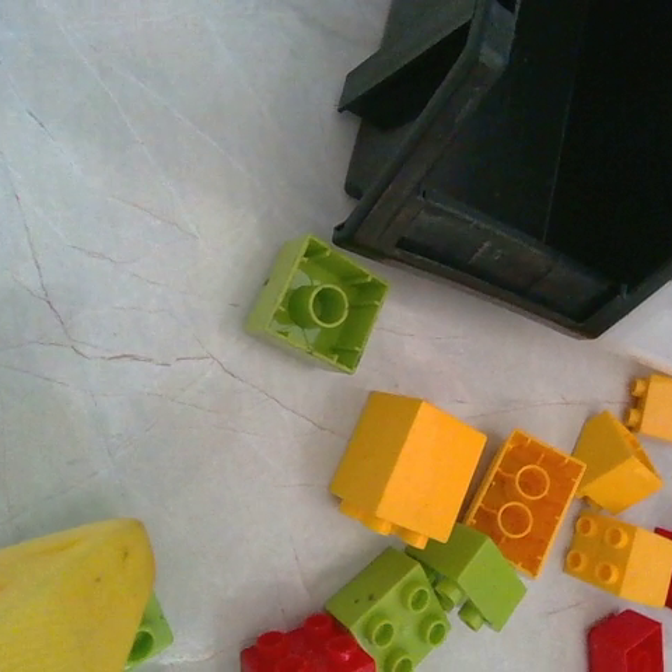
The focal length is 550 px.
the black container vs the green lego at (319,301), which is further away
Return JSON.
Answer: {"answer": "black container"}
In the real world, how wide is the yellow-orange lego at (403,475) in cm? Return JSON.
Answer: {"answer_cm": 4.3}
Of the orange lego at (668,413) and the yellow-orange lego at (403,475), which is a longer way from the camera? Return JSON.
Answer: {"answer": "orange lego"}
